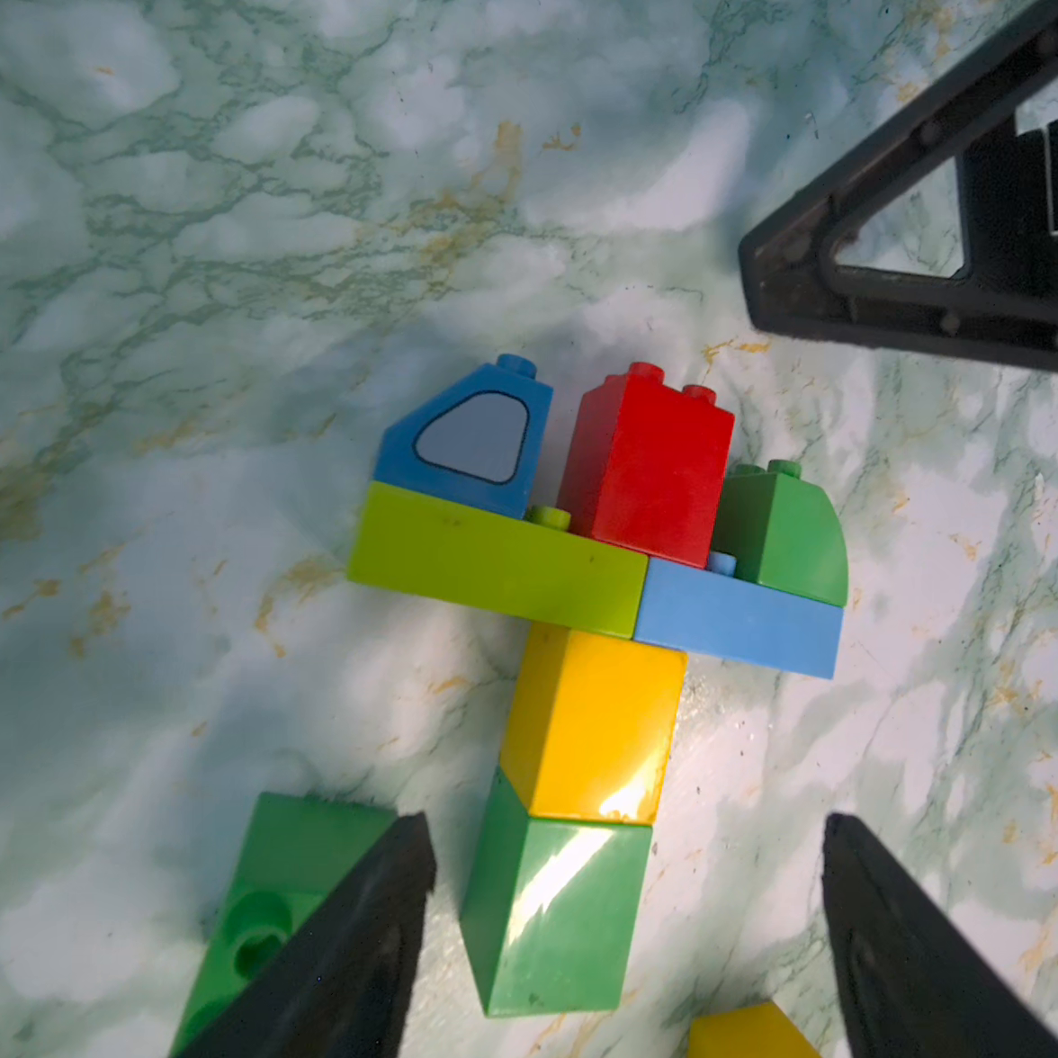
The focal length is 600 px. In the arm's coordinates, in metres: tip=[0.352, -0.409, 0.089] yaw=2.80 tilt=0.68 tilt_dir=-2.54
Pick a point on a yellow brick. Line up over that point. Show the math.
Yellow brick: pixel (591, 726)
Where the gripper would land: (520, 754)
Error right in the image ~ 0.015 m
Error up in the image ~ 0.006 m
Image right, in the arm's axes = (cos(yaw), sin(yaw)) = (cos(2.80), sin(2.80)) = (-0.942, 0.335)
Image up, in the arm's axes = (-sin(yaw), cos(yaw)) = (-0.335, -0.942)
Move = error right * image right + error up * image up = 0.015 * (-0.942, 0.335) + 0.006 * (-0.335, -0.942) = (-0.016, -0.001) m
New position = tip + move = (0.352, -0.409) + (-0.016, -0.001) = (0.336, -0.410) m
Distance to move = sqrt((-0.016)**2 + (-0.001)**2) = 0.016 m
Lined up before the move (within 0.02 m)? 0.016 < 0.02, so yes
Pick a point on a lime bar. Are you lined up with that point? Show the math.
Lime bar: pixel (490, 562)
Where the gripper would land: (520, 754)
Error right in the image ~ -0.010 m
Error up in the image ~ 0.042 m
Image right, in the arm's axes = (cos(yaw), sin(yaw)) = (cos(2.80), sin(2.80)) = (-0.942, 0.335)
Image up, in the arm's axes = (-sin(yaw), cos(yaw)) = (-0.335, -0.942)
Move = error right * image right + error up * image up = -0.010 * (-0.942, 0.335) + 0.042 * (-0.335, -0.942) = (-0.005, -0.043) m
New position = tip + move = (0.352, -0.409) + (-0.005, -0.043) = (0.347, -0.452) m
Distance to move = sqrt((-0.005)**2 + (-0.043)**2) = 0.043 m
Lined up (within 0.02 m)? 0.043 >= 0.02, so no
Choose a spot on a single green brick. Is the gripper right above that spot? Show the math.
Single green brick: pixel (285, 896)
Where the gripper would land: (520, 754)
Error right in the image ~ -0.047 m
Error up in the image ~ -0.011 m
Image right, in the arm's axes = (cos(yaw), sin(yaw)) = (cos(2.80), sin(2.80)) = (-0.942, 0.335)
Image up, in the arm's axes = (-sin(yaw), cos(yaw)) = (-0.335, -0.942)
Move = error right * image right + error up * image up = -0.047 * (-0.942, 0.335) + (-0.011) * (-0.335, -0.942) = (0.048, -0.005) m
New position = tip + move = (0.352, -0.409) + (0.048, -0.005) = (0.400, -0.414) m
Distance to move = sqrt(0.048**2 + (-0.005)**2) = 0.048 m
Lined up (within 0.02 m)? 0.048 >= 0.02, so no
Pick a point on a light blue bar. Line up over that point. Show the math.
Light blue bar: pixel (741, 621)
Where the gripper would land: (520, 754)
Error right in the image ~ 0.057 m
Error up in the image ~ 0.027 m
Image right, in the arm's axes = (cos(yaw), sin(yaw)) = (cos(2.80), sin(2.80)) = (-0.942, 0.335)
Image up, in the arm's axes = (-sin(yaw), cos(yaw)) = (-0.335, -0.942)
Move = error right * image right + error up * image up = 0.057 * (-0.942, 0.335) + 0.027 * (-0.335, -0.942) = (-0.063, -0.006) m
New position = tip + move = (0.352, -0.409) + (-0.063, -0.006) = (0.289, -0.415) m
Distance to move = sqrt((-0.063)**2 + (-0.006)**2) = 0.063 m
Lined up before the move (within 0.02 m)? 0.063 >= 0.02, so no
